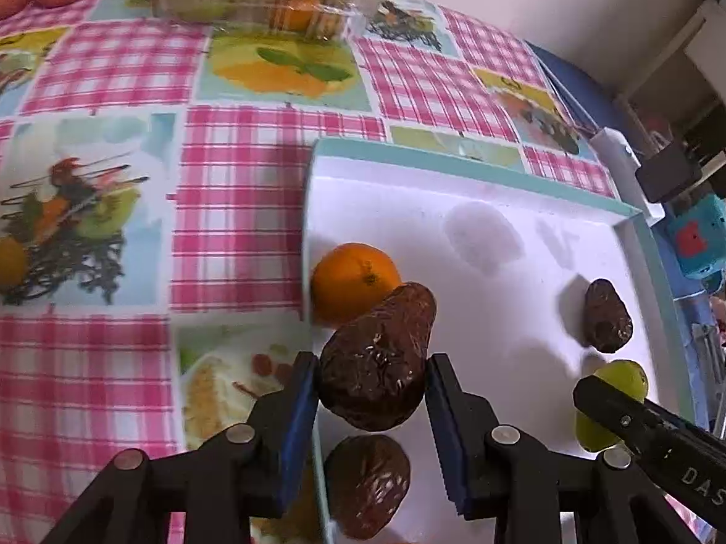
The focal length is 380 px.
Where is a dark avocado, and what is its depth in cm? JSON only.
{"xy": [606, 317], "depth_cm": 20.3}
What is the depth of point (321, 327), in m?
0.161
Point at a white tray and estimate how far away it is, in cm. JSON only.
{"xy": [507, 247], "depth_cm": 22.9}
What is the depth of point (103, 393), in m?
0.125
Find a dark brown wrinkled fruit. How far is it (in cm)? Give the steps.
Pixel: (373, 364)
Opposite edges: (324, 346), (425, 361)
Size in pixels = √((425 − 324)² + (361 − 346)²) = 102 px
Real size ≈ 3.0 cm
Distance from the camera = focal length × real size ÷ size in pixels = 380 × 3.0 ÷ 102 = 11.2 cm
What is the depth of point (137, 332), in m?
0.142
